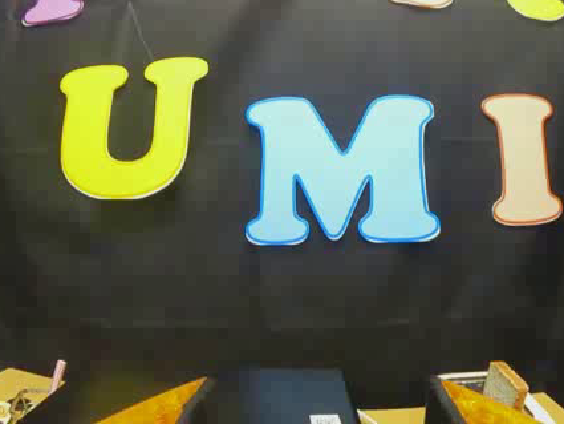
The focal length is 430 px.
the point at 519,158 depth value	29 in
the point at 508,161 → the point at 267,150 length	18 in
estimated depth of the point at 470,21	30 in
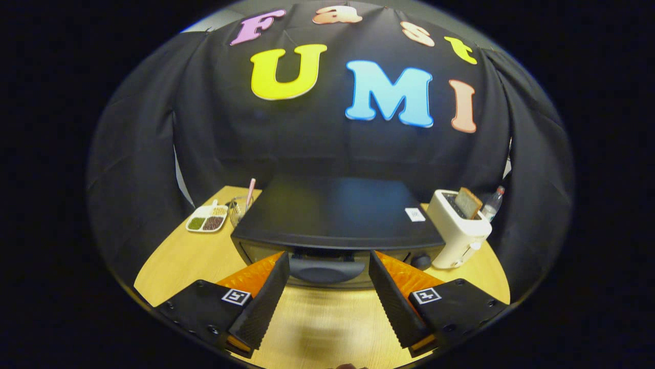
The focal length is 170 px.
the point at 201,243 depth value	13 in
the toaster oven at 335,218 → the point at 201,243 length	17 in
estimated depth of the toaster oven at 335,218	9 in
